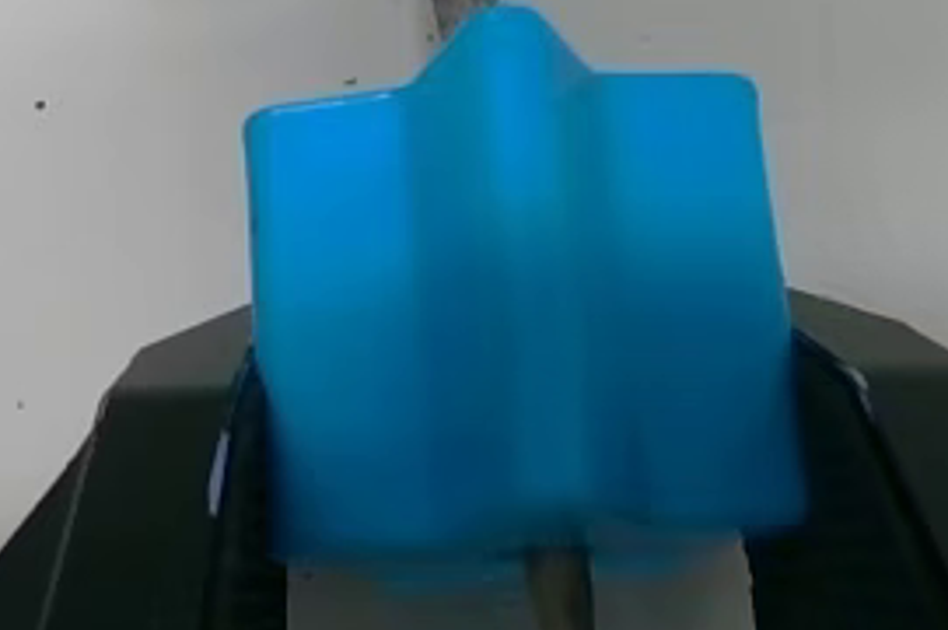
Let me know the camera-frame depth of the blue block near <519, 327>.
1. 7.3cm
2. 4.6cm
1.
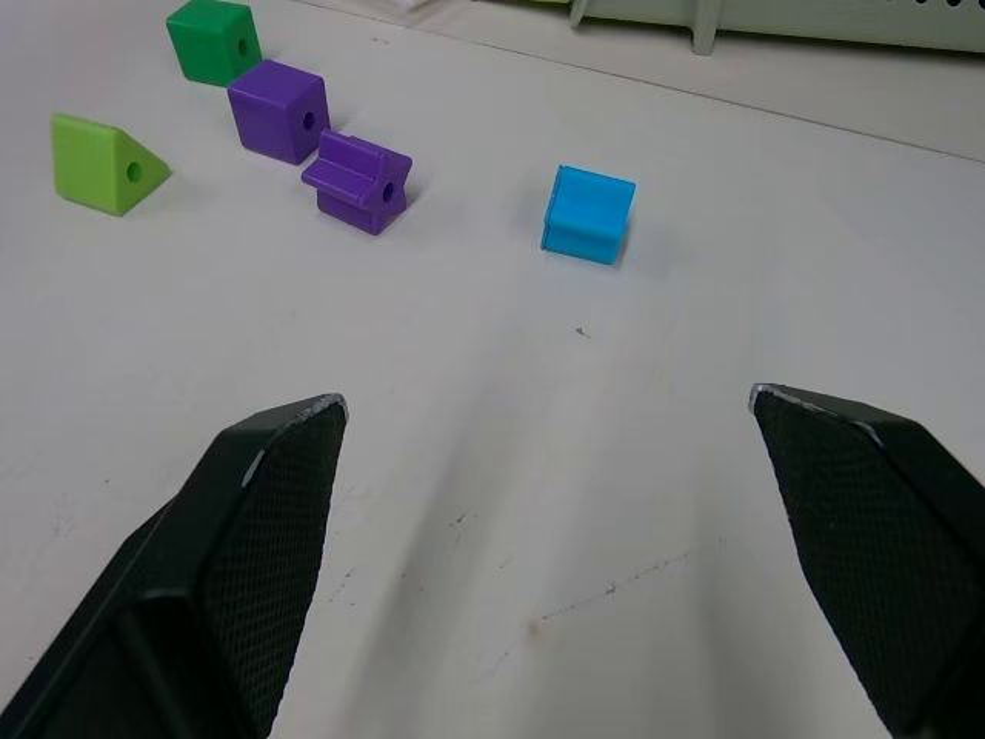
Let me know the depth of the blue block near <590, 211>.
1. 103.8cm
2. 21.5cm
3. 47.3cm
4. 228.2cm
2.
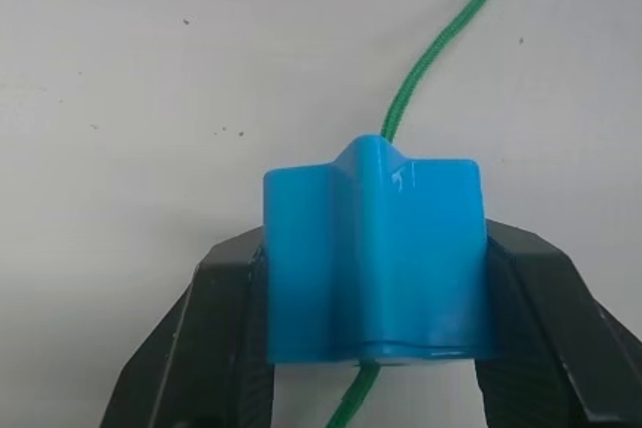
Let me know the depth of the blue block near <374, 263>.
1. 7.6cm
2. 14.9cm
1.
